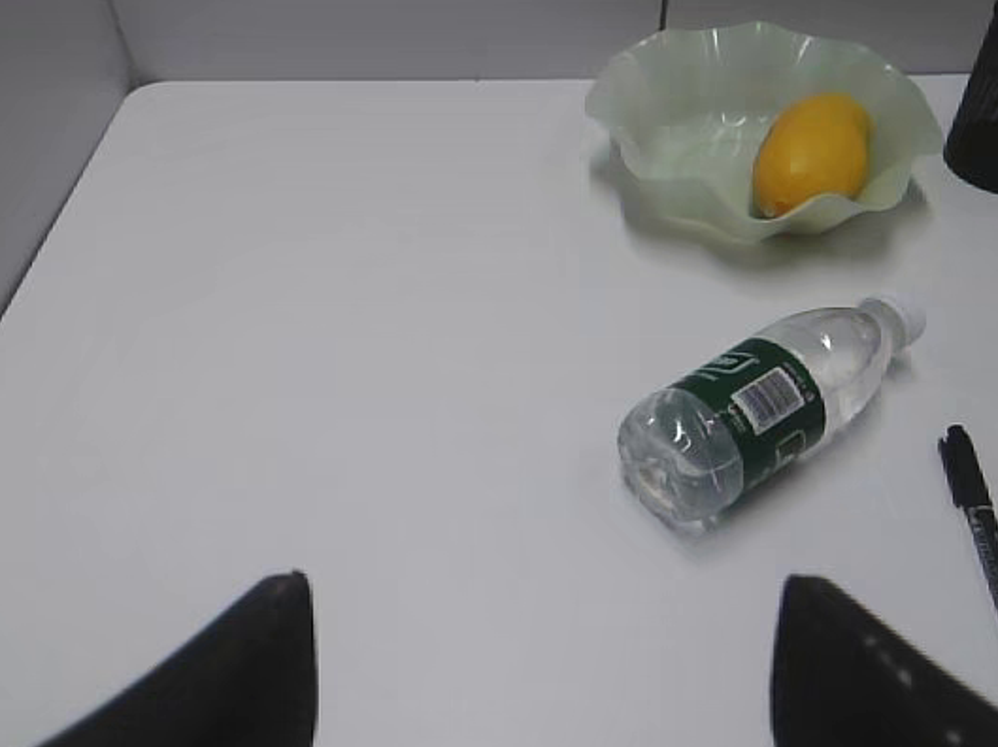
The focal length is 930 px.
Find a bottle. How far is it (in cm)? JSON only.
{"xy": [704, 438], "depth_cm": 39.4}
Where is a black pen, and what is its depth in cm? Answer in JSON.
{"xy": [961, 464], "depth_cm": 43.9}
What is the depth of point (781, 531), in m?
0.423
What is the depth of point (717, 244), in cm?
56.4
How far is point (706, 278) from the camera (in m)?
0.543
